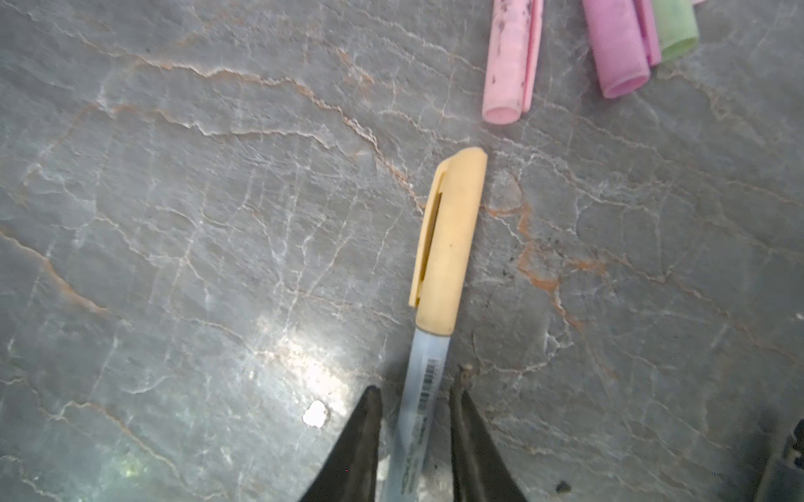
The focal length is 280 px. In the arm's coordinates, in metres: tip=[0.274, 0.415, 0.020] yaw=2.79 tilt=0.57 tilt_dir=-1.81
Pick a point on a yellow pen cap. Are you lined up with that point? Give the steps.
Yellow pen cap: at (449, 235)
Spot straight below the gripper: (411, 402)
Gap right in the image ≈ 0.013 m
Gap up in the image ≈ 0.053 m
Image right, in the arm's axes = (cos(yaw), sin(yaw)) = (cos(2.79), sin(2.79)) = (-0.939, 0.344)
Image up, in the arm's axes = (-sin(yaw), cos(yaw)) = (-0.344, -0.939)
Move = gap right * image right + gap up * image up = 0.013 * (-0.939, 0.344) + 0.053 * (-0.344, -0.939) = (-0.030, -0.045) m
Goal = tip + move = (0.274, 0.415) + (-0.030, -0.045) = (0.244, 0.370) m
Distance to move = sqrt((-0.030)^2 + (-0.045)^2) = 0.054 m
Lined up (within 0.02 m)? 0.054 >= 0.02, so no
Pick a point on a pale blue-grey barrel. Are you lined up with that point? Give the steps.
Pale blue-grey barrel: at (429, 369)
Spot straight below the gripper: (411, 402)
Gap right in the image ≈ 0.006 m
Gap up in the image ≈ 0.011 m
Image right, in the arm's axes = (cos(yaw), sin(yaw)) = (cos(2.79), sin(2.79)) = (-0.939, 0.344)
Image up, in the arm's axes = (-sin(yaw), cos(yaw)) = (-0.344, -0.939)
Move = gap right * image right + gap up * image up = 0.006 * (-0.939, 0.344) + 0.011 * (-0.344, -0.939) = (-0.009, -0.008) m
Goal = tip + move = (0.274, 0.415) + (-0.009, -0.008) = (0.265, 0.407) m
Distance to move = sqrt((-0.009)^2 + (-0.008)^2) = 0.012 m
Lined up (within 0.02 m)? 0.012 < 0.02, so yes
